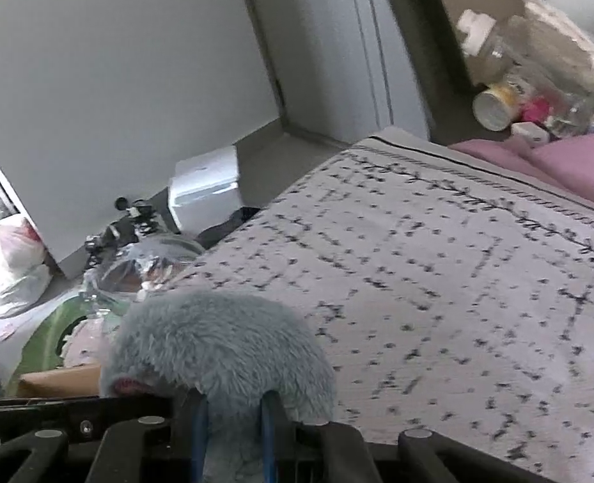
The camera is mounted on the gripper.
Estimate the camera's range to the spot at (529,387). 0.32 metres
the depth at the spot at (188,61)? 1.39 metres
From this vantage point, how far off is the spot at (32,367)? 1.09 metres
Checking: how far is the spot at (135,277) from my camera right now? 1.21 metres
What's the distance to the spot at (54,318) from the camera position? 1.22 metres
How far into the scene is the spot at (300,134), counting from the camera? 1.67 metres
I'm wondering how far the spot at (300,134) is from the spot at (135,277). 0.80 metres
